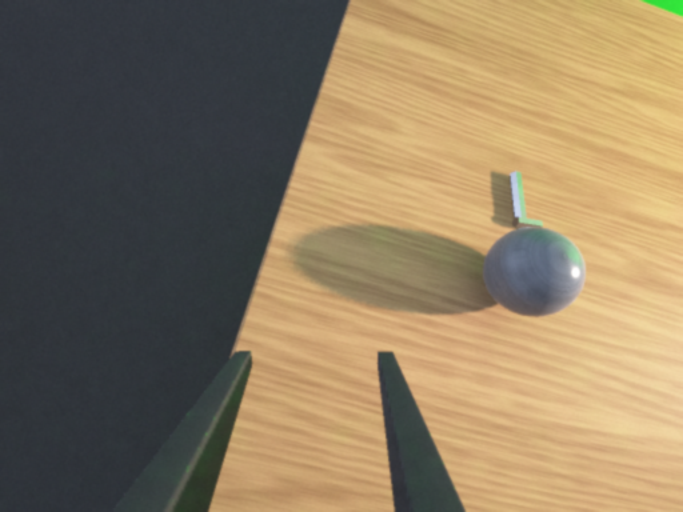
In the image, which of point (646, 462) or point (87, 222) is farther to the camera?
point (87, 222)

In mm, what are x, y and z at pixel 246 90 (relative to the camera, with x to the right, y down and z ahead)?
(-286, -499, 1053)

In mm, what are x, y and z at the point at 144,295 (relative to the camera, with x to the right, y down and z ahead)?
(-452, 90, 805)

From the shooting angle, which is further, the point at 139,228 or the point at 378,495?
the point at 139,228

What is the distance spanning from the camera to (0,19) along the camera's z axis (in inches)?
38.57

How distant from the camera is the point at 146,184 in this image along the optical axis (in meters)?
0.895

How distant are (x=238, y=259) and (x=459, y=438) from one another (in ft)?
2.459

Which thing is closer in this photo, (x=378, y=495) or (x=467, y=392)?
(x=378, y=495)

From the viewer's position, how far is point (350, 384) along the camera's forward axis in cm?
20.6

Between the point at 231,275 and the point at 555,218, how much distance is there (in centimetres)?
73.1

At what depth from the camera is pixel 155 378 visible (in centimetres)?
75.3

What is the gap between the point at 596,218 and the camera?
0.285 meters

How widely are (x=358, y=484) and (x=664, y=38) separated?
0.551m

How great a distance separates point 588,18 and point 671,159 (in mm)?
181

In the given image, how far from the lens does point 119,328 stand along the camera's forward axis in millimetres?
772

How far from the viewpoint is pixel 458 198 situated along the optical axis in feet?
0.873

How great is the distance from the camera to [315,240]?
23.3 centimetres
